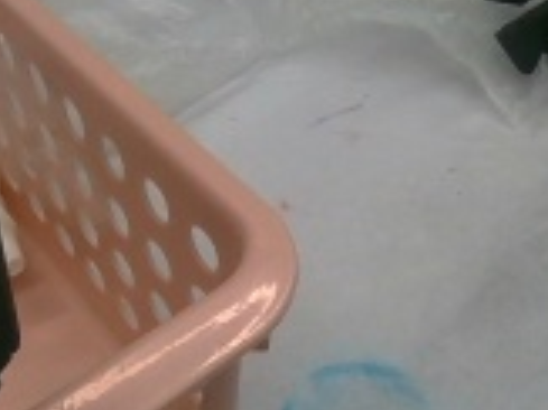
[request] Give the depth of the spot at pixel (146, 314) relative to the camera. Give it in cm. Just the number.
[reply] 16.6
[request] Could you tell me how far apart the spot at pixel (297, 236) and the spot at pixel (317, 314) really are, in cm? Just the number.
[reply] 3.1
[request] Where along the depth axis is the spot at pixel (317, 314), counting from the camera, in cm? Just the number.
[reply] 20.7
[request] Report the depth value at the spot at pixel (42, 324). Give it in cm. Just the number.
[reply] 19.8
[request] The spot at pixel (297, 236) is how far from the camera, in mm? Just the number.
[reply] 229
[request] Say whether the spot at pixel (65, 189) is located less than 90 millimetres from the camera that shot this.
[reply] no
